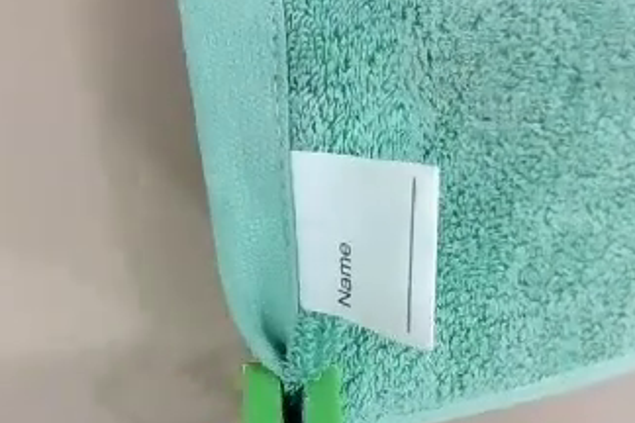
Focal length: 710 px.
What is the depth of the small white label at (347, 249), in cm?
14.0
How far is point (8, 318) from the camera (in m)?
0.17
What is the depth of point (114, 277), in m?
0.17
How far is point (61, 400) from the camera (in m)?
0.18
